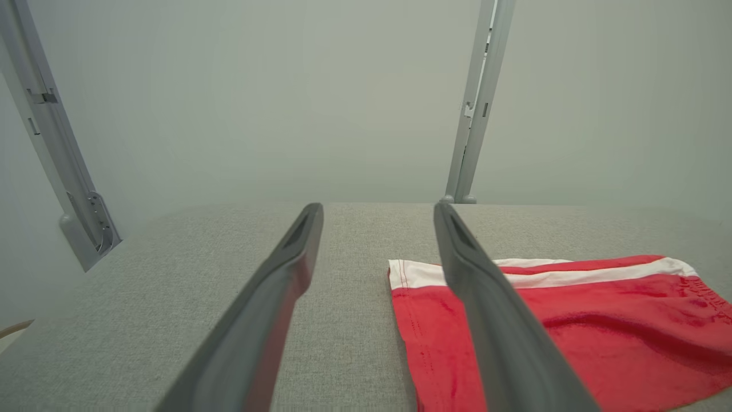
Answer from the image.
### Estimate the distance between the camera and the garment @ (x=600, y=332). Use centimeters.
22.2cm

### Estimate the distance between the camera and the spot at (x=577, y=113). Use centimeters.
70.1cm

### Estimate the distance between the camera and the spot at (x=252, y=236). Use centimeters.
37.7cm

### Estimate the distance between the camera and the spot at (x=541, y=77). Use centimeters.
66.3cm

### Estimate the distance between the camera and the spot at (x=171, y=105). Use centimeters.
64.7cm

